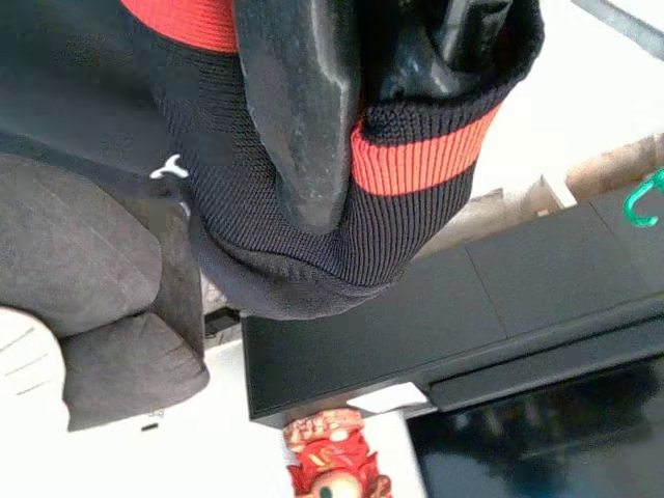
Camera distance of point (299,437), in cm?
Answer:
118.1 centimetres.
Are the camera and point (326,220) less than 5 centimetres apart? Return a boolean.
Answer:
False
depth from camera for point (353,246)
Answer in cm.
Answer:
8.9 centimetres.
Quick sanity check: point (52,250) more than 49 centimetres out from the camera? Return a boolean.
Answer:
True
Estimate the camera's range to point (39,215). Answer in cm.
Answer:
61.7 centimetres.
